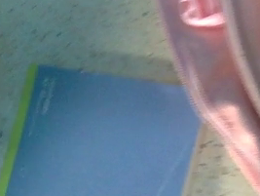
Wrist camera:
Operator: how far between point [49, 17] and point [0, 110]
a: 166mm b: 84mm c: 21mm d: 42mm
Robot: b: 84mm
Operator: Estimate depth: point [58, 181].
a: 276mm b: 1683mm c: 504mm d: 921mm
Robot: a: 276mm
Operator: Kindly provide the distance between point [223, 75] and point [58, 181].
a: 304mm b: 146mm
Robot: b: 146mm
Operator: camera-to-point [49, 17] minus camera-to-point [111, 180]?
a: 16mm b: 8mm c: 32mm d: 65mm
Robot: d: 65mm
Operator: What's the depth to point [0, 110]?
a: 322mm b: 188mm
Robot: a: 322mm
